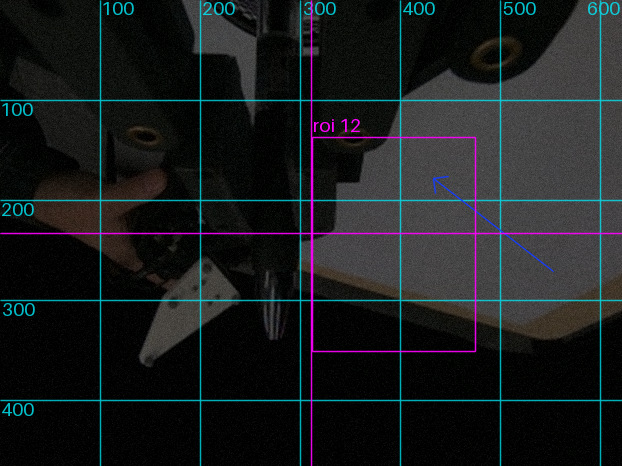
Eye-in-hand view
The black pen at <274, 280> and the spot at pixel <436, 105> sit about 24.6 cm from each other.
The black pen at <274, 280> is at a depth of 9.9 cm.
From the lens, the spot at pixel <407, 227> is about 41.2 cm away.
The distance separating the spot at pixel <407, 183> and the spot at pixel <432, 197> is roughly 2.8 cm.
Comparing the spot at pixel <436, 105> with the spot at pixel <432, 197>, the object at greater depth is the spot at pixel <432, 197>.
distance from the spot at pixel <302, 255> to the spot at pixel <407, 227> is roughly 12.4 cm
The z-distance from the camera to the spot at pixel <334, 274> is 50.0 cm.
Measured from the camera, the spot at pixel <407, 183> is 36.5 cm away.
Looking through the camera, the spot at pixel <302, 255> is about 47.3 cm away.
